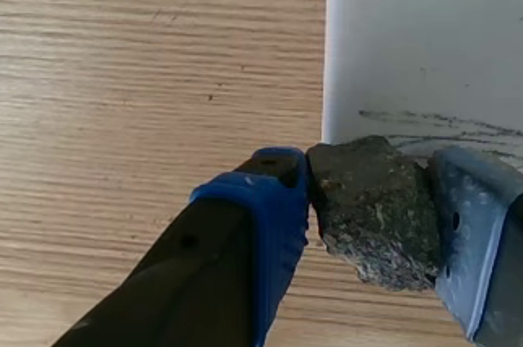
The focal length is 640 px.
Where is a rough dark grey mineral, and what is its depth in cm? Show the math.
Position in the image: (371, 193)
Edges: (362, 137), (387, 288)
Apparent size = sqrt((387 - 362)**2 + (288 - 137)**2) = 153 px
Physical size ~ 3.1 cm
Depth = focal length * physical size / apparent size = 640 * 3.1 / 153 = 13.0 cm
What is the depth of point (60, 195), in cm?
14.3
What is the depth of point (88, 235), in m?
0.148
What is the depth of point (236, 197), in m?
0.109
